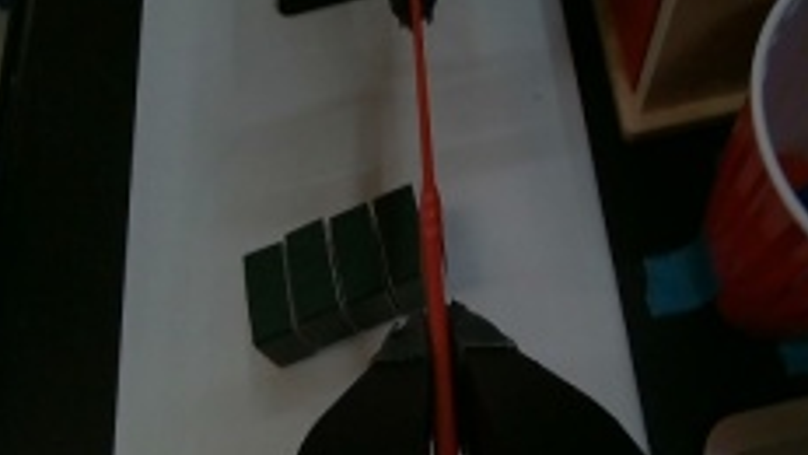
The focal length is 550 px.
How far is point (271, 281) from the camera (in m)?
0.26
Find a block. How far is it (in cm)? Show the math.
Position in the image: (320, 316)
Opposite edges: (290, 291), (334, 279)
Size in the image = sqrt((334 - 290)**2 + (291 - 279)**2) = 46 px
Physical size ~ 2.1 cm
Depth = focal length * physical size / size in the image = 550 * 2.1 / 46 = 25.1 cm
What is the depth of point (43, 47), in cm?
36.7
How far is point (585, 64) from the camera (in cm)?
30.3
